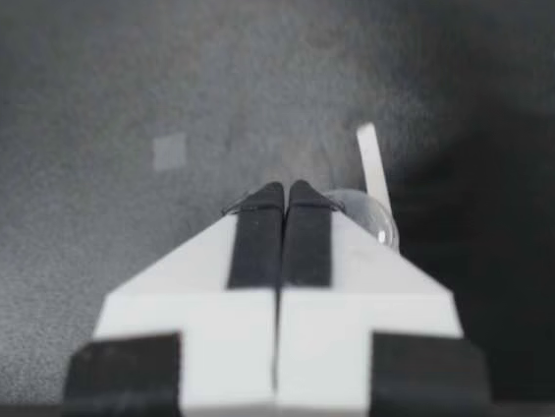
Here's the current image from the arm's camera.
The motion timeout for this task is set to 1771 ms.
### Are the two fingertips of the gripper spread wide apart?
No, they are nearly together.

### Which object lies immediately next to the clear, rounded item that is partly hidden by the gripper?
A thin white stick-like object

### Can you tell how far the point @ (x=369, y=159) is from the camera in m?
About 0.317 m

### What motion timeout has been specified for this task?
1771 ms

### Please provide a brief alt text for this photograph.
A black-and-white robot gripper is positioned over a dark surface beside a clear rounded object and a thin white item.

